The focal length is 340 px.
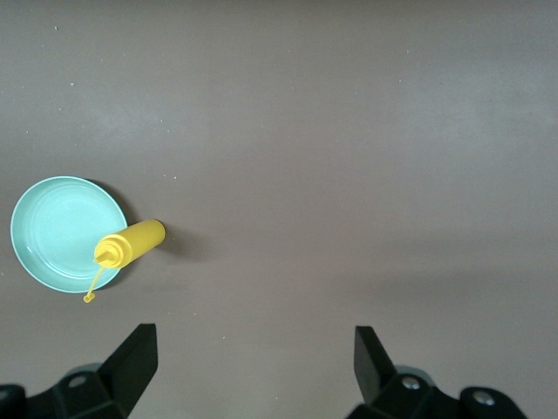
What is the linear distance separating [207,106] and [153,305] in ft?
1.168

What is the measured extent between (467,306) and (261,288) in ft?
1.185

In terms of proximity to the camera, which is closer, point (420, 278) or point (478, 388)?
point (478, 388)

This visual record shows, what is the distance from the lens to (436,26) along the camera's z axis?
20.64 inches

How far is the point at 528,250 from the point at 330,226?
1.120 feet

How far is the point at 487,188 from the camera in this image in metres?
0.557

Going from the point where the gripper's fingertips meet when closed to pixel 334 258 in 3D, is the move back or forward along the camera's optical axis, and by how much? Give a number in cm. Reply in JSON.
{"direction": "forward", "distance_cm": 41.4}

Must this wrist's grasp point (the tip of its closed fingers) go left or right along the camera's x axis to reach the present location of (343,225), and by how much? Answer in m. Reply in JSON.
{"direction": "right", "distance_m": 0.115}

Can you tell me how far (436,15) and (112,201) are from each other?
0.595m

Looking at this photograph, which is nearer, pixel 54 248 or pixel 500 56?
pixel 500 56

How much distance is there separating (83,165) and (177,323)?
31.7cm

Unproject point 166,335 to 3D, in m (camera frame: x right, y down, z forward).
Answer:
(-0.206, 0.224, 0.605)

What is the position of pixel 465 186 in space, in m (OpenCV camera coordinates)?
(0.306, -0.041, 0.558)

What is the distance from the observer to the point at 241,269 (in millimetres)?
583

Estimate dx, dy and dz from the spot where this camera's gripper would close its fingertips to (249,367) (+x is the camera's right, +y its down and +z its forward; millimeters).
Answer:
(-46, 225, 446)

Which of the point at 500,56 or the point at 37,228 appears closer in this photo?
the point at 500,56

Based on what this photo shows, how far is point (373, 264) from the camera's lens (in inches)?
22.76

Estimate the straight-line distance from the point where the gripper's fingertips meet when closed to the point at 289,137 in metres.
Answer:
0.428

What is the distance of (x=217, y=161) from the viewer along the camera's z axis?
559 mm

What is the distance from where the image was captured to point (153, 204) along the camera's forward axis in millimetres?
571

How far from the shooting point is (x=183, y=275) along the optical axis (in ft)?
1.926

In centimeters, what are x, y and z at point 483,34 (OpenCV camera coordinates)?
(31.8, -27.7, 52.5)

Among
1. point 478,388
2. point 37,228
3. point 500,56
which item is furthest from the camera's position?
point 37,228

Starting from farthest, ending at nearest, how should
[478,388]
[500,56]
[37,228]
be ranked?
[37,228] → [500,56] → [478,388]

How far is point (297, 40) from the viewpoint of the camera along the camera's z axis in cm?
53.1

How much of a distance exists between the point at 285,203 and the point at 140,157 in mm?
253

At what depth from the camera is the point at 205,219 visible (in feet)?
1.877
